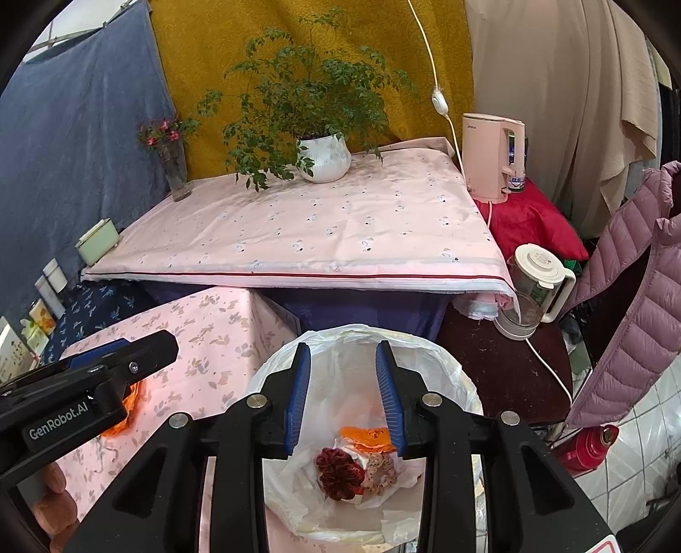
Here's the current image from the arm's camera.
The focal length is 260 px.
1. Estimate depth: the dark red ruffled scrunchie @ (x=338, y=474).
32.1 centimetres.
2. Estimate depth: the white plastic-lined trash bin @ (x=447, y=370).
26.5 centimetres.
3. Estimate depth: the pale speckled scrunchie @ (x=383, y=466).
33.2 centimetres.
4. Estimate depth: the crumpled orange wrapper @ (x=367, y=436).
38.0 centimetres.
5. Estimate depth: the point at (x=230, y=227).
60.4 centimetres.
